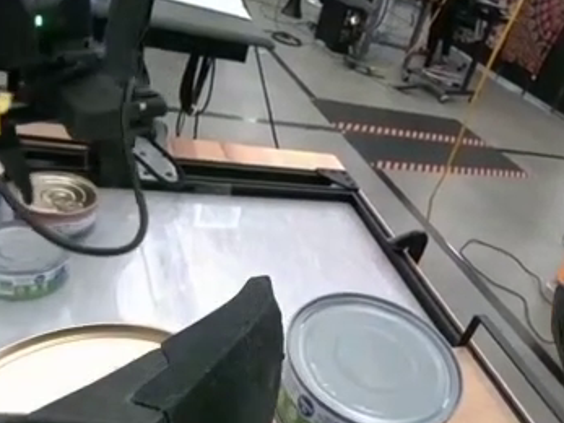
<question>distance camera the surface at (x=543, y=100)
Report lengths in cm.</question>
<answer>591.5 cm</answer>
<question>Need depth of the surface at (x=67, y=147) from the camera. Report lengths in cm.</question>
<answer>79.4 cm</answer>
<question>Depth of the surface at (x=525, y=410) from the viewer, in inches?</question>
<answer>13.9 in</answer>
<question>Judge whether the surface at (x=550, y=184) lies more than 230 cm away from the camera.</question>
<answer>Yes</answer>
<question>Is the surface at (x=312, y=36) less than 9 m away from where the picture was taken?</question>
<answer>Yes</answer>
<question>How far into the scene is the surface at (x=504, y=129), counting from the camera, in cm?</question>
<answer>486.9 cm</answer>
